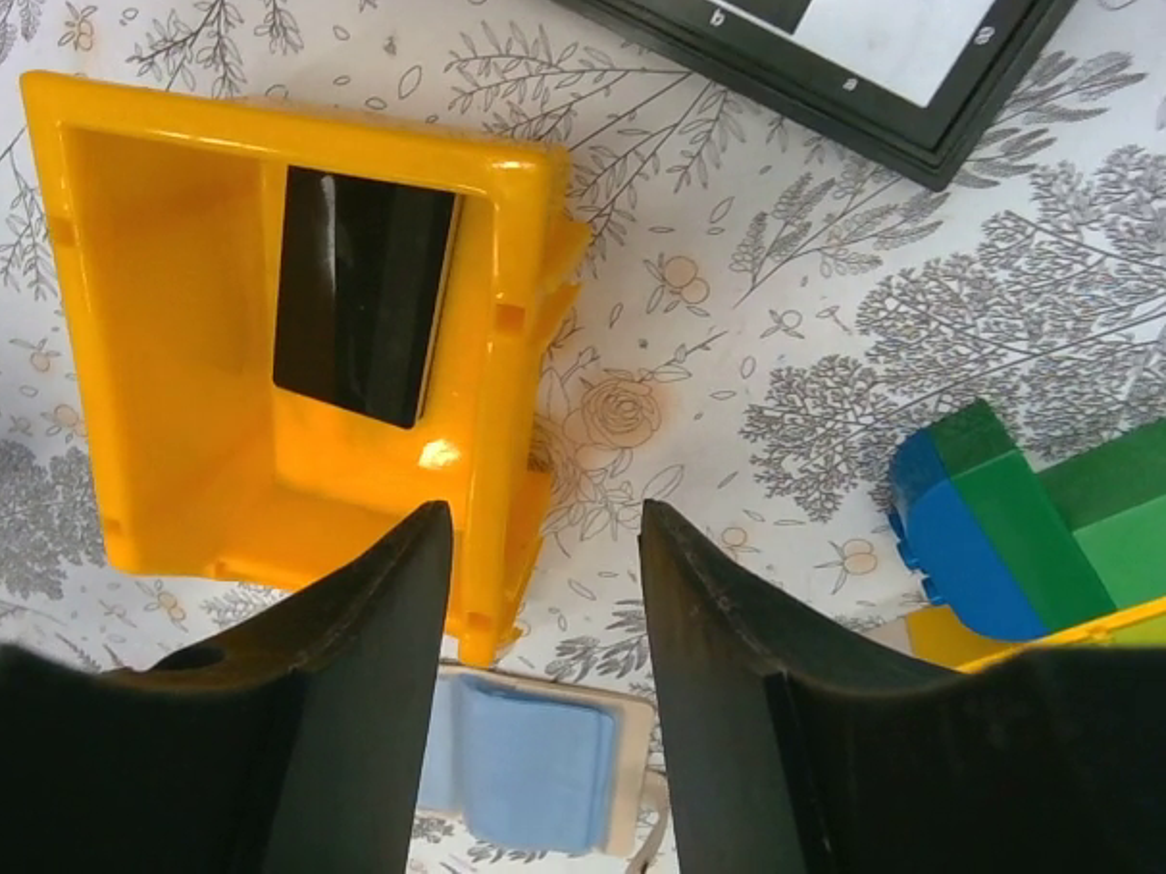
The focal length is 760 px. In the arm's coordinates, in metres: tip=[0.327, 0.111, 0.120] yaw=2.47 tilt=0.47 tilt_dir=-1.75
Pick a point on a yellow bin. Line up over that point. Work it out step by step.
Yellow bin: at (228, 474)
Spot straight below the gripper: (624, 337)
Gap right in the picture ≈ -0.133 m
Gap up in the picture ≈ -0.051 m
Picture right, in the arm's axes = (cos(yaw), sin(yaw)) = (cos(2.47), sin(2.47)) = (-0.783, 0.622)
Picture up, in the arm's axes = (-sin(yaw), cos(yaw)) = (-0.622, -0.783)
Move = gap right × picture right + gap up × picture up = -0.133 × (-0.783, 0.622) + (-0.051) × (-0.622, -0.783) = (0.136, -0.043) m
Target = tip + move = (0.327, 0.111) + (0.136, -0.043) = (0.463, 0.068) m
Length of the move = √(0.136² + (-0.043)²) = 0.143 m
Lined up already (within 0.02 m)? 0.143 ≥ 0.02, so no
